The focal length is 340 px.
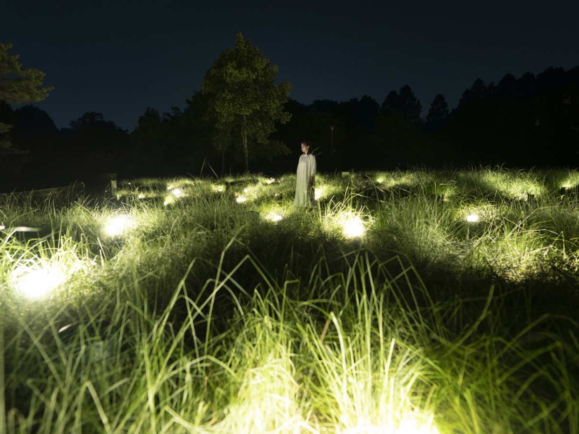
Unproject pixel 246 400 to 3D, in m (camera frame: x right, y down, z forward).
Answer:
(-0.16, 0.67, 1.26)

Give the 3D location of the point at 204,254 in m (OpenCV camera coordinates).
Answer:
(-0.69, 0.31, 2.79)

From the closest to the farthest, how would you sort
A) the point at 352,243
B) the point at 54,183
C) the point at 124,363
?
the point at 124,363 → the point at 352,243 → the point at 54,183

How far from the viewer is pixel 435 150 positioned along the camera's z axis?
106ft

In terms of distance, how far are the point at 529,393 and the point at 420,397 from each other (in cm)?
48

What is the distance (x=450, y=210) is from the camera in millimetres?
4156

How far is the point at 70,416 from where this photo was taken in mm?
1248

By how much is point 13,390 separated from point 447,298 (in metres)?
2.27

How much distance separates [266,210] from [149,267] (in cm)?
333

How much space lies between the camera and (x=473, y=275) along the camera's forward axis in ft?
8.37

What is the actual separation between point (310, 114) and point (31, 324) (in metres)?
32.2

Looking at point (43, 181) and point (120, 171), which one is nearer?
point (43, 181)

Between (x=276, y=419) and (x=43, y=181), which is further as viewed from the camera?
(x=43, y=181)

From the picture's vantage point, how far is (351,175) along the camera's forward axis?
1083cm

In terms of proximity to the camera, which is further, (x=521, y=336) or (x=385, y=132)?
(x=385, y=132)

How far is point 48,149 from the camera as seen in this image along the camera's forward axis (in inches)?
1049

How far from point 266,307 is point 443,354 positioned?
0.86m

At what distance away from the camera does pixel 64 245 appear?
8.62 feet

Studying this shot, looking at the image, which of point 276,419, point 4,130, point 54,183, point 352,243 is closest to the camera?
point 276,419

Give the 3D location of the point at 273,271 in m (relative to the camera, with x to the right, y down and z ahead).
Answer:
(-0.12, 0.40, 2.55)

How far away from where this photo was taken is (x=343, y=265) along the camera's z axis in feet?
9.01

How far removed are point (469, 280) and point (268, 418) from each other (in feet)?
5.95

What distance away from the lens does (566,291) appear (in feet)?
7.45
